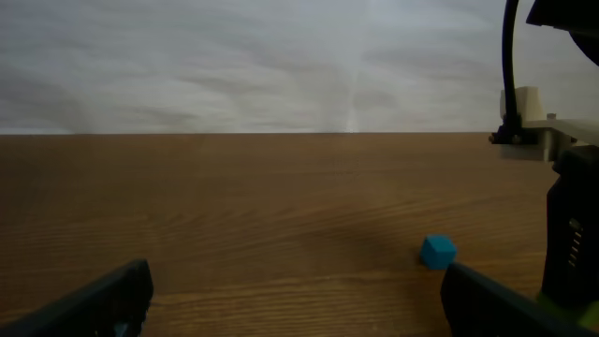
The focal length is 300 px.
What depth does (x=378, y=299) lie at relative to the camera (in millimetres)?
301

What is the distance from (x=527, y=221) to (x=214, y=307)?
444mm

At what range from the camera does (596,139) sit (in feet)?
0.61

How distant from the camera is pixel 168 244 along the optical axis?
0.35m

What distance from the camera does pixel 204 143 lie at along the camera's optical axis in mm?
580

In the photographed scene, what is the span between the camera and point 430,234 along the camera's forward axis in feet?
1.29

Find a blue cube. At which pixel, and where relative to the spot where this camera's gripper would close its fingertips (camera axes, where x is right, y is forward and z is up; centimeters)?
(436, 251), offset (15.7, 23.4, -5.4)

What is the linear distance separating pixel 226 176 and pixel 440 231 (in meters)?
0.32

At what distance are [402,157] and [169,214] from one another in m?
0.43

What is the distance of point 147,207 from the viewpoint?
401 mm

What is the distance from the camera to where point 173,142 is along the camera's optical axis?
575 mm

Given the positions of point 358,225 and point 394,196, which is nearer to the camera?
point 358,225

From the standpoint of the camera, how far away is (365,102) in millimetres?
654

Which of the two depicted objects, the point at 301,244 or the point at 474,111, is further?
the point at 474,111

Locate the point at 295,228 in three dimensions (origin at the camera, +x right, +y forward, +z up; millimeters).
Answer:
(3, 384, -75)

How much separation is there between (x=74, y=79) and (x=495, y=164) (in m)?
0.80

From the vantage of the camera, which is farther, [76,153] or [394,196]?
[76,153]

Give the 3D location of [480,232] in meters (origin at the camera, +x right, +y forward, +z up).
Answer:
(0.252, 0.404, -0.085)
